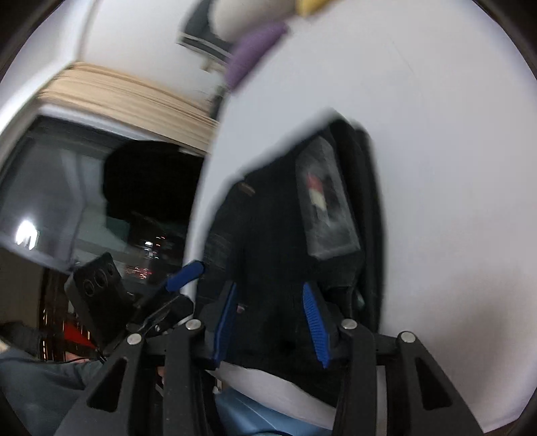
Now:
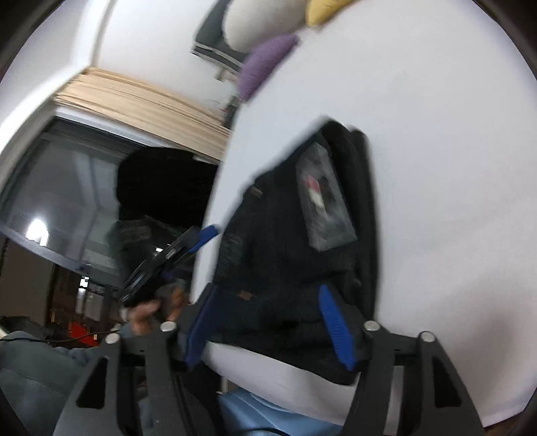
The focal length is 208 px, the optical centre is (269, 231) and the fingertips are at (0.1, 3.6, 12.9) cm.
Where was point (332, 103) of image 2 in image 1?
[331, 97]
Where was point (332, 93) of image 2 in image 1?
[331, 85]
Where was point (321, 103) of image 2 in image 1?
[317, 95]
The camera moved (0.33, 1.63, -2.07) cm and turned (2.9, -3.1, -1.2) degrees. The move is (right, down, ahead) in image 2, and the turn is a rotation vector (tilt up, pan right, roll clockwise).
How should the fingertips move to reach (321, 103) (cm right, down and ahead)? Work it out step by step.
Match in image 1: (317, 95)
Lens distortion: too large to triangulate
Estimated depth ~ 22.4 cm
Right of the camera ~ 6.6 cm
Down from the camera ~ -16.6 cm
Offset = (right, down, depth) - fingertips = (6.6, -16.6, 22.4) - (0.1, 3.6, 12.9) = (6.5, -20.2, 9.5) cm
If I closed now, would that point be between the fingertips? no
